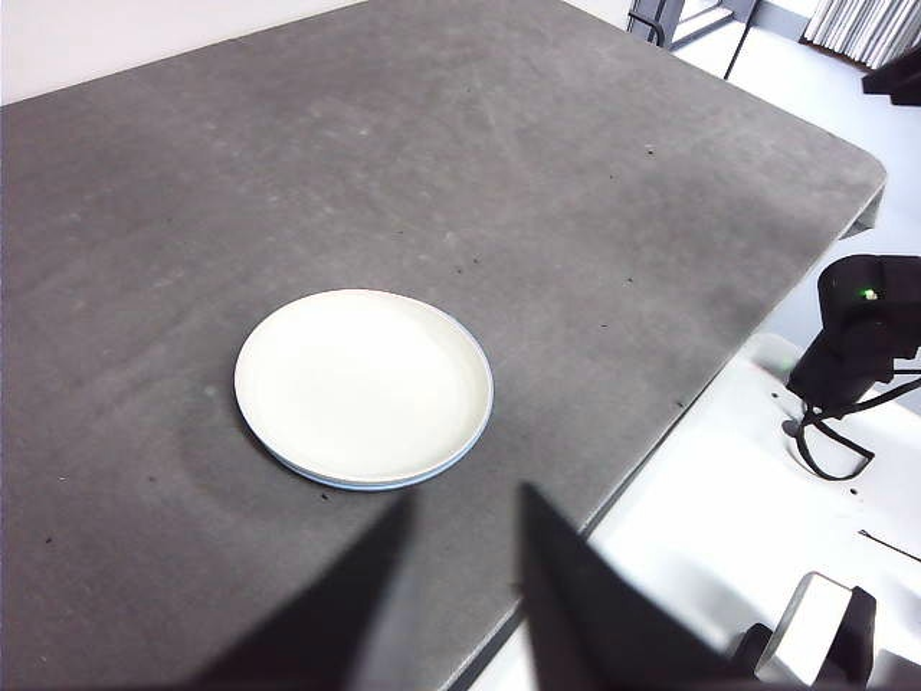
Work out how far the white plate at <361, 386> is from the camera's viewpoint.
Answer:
Its depth is about 21.5 in.
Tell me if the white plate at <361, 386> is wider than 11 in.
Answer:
no
